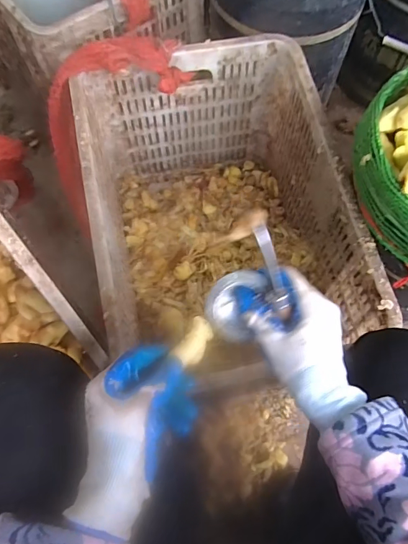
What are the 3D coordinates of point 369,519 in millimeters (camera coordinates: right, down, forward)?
(128, 190, 288)

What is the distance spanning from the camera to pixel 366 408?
12.03 inches

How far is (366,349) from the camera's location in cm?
46.0

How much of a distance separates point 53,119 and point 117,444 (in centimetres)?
56.6

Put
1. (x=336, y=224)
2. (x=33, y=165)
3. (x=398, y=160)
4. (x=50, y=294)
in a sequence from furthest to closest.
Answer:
1. (x=33, y=165)
2. (x=336, y=224)
3. (x=398, y=160)
4. (x=50, y=294)

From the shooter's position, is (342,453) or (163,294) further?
(163,294)

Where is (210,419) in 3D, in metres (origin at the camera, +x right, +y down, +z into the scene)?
(0.011, 0.261, 0.695)

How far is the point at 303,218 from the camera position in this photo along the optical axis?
0.735 meters

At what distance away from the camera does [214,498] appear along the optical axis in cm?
64.4

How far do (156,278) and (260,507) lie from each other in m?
0.439

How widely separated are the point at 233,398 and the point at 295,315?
42.6 centimetres

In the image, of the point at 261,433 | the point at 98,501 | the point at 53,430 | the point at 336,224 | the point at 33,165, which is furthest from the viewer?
the point at 33,165

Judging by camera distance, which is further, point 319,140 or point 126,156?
point 126,156

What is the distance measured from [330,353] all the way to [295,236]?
43.4 cm

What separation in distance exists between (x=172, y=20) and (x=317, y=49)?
0.270 metres

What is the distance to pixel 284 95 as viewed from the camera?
2.445 ft

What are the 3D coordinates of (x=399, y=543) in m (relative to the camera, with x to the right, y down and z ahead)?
(0.140, 0.193, 0.264)

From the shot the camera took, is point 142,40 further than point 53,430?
Yes

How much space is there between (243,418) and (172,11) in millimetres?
742

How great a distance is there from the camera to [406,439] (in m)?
0.295

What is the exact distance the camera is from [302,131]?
0.684 m

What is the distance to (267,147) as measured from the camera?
0.873m

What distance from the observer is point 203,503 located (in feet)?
2.083
